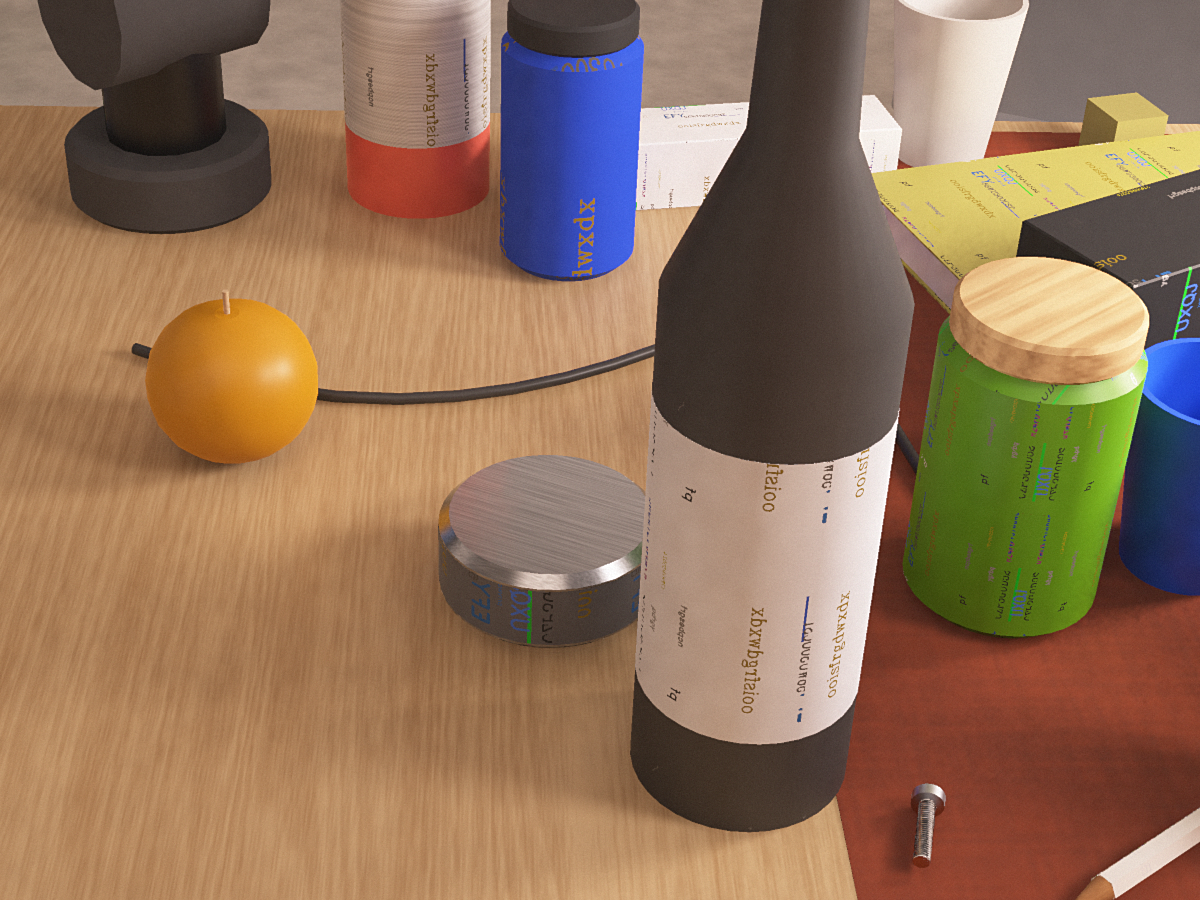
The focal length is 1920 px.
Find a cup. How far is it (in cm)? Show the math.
Location: (951, 74)
Edges: (894, 83), (1005, 83)
Size in the image = 1005 - 894 = 111 px
True size ≈ 5.9 cm
Distance = focal length * true size / size in the image = 1920 * 5.9 / 111 = 102.1 cm
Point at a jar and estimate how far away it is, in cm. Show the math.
Location: (1025, 445)
Edges: (995, 636), (1058, 259)
Size in the image = sqrt((1058 - 995)^2 + (636 - 259)^2) = 382 px
True size ≈ 14.3 cm
Distance = focal length * true size / size in the image = 1920 * 14.3 / 382 = 71.9 cm
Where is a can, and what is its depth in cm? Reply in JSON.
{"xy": [543, 550], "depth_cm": 71.1}
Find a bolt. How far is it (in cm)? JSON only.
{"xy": [926, 811], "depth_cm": 64.3}
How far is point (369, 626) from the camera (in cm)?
72.6
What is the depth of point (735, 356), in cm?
54.3
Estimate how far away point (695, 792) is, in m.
0.639
